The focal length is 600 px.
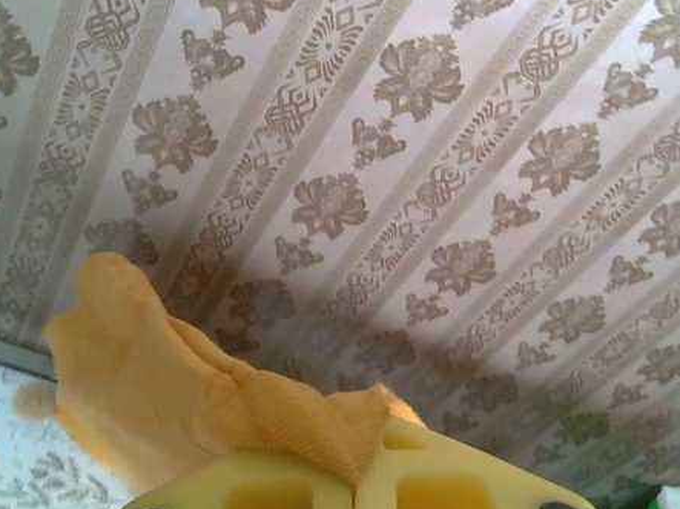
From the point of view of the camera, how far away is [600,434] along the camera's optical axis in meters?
0.73

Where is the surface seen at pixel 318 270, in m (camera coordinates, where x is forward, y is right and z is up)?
(0.562, -0.020, -0.014)

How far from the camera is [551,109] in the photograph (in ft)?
1.50

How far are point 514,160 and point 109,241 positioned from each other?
0.36 metres

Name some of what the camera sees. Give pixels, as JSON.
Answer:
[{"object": "orange cloth", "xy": [175, 382]}]

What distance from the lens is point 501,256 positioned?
0.55 metres

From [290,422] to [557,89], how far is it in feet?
1.41

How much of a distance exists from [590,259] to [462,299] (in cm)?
12.4

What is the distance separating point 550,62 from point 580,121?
0.06 m

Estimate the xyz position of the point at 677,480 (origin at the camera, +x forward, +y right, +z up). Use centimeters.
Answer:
(80.4, 44.9, -30.0)

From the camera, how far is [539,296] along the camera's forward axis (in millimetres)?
584

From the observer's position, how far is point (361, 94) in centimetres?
44.7

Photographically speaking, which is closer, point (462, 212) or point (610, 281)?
point (462, 212)

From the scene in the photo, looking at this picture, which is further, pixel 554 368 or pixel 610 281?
pixel 554 368

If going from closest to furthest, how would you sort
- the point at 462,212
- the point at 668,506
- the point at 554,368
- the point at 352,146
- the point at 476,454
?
the point at 476,454
the point at 352,146
the point at 462,212
the point at 554,368
the point at 668,506

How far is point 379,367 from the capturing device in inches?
25.59

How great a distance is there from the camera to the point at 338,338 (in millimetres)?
619

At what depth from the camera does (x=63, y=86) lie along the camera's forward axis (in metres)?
0.44
